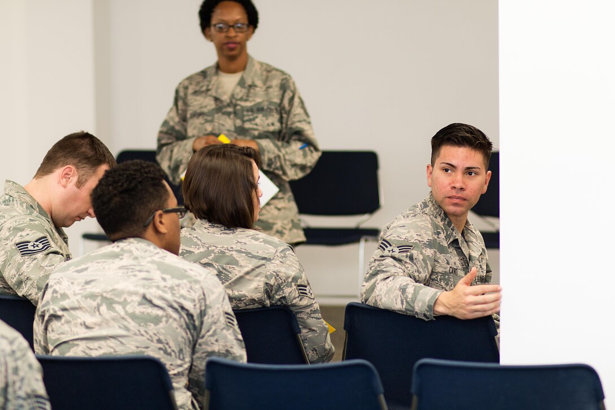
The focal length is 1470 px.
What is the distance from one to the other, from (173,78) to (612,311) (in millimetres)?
7497

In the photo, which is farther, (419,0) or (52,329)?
(419,0)

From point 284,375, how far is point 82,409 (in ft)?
1.70

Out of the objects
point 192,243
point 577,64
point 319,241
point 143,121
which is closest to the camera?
point 577,64

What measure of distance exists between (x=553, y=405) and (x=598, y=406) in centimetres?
9

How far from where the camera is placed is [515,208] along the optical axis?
3.62 metres

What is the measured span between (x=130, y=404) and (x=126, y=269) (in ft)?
0.98

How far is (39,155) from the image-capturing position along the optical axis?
10.2 meters

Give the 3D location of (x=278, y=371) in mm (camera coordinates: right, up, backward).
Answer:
(-59, -337, -2986)

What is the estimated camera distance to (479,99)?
1039 centimetres

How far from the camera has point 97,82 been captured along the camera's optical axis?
34.3 ft

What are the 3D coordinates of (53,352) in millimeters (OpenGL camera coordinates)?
(-584, -340, -3389)

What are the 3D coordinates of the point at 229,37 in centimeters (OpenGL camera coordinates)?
(-42, 90, -786)

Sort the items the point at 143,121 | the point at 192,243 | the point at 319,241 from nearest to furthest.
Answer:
the point at 192,243 → the point at 319,241 → the point at 143,121

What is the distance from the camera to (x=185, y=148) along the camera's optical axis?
7.78 m

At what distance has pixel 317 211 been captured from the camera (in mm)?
10016

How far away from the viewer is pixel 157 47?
10.8m

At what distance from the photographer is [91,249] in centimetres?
1077

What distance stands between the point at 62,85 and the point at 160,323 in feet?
23.7

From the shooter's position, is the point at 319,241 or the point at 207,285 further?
the point at 319,241

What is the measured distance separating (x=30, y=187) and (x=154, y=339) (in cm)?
163

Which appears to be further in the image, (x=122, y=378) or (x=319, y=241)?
(x=319, y=241)

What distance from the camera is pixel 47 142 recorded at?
10203 mm
